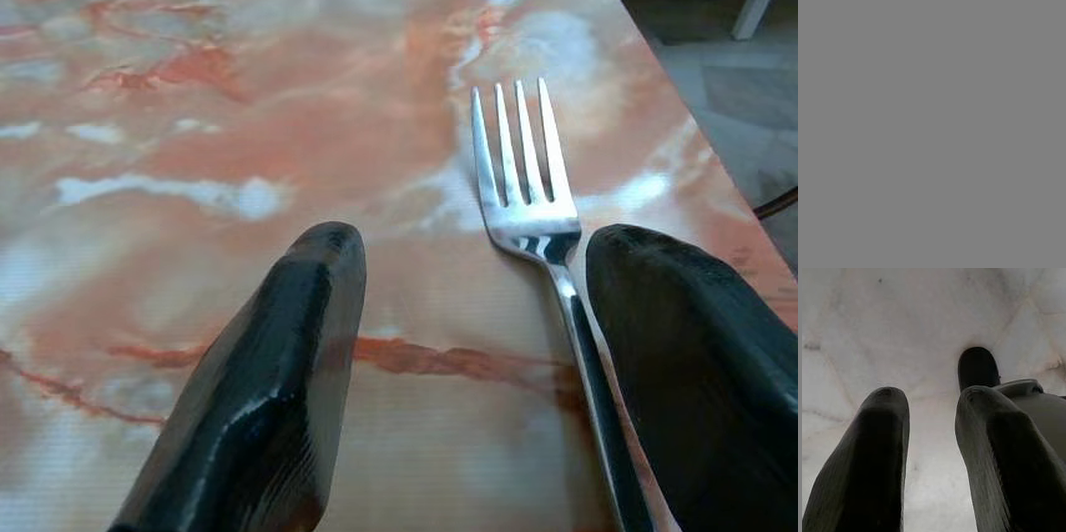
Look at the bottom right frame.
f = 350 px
If I'm looking through this camera, how far away is pixel x=857, y=341?
668 millimeters

Which has the larger distance to the camera, pixel x=832, y=295 or pixel x=1058, y=469?
pixel x=832, y=295

I'd like to know the distance between pixel x=1058, y=469 and pixel x=832, y=295.
668 millimeters

please estimate depth for pixel x=957, y=386
667 millimeters

